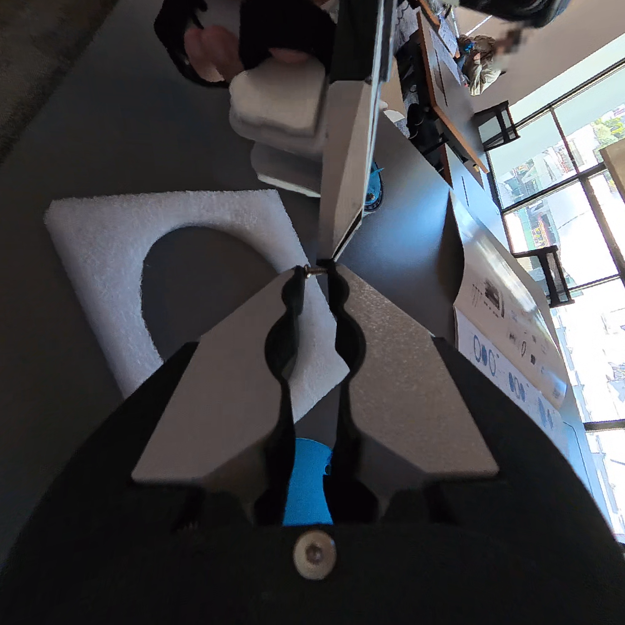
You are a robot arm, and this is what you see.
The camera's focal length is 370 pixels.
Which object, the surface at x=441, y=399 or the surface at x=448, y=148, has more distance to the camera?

the surface at x=448, y=148

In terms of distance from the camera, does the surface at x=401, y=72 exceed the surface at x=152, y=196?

yes

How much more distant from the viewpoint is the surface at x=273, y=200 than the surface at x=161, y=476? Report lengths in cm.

about 14.6 cm

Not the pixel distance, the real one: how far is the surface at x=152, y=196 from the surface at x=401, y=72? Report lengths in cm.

about 397.6 cm

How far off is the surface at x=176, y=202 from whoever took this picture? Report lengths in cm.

about 17.0 cm

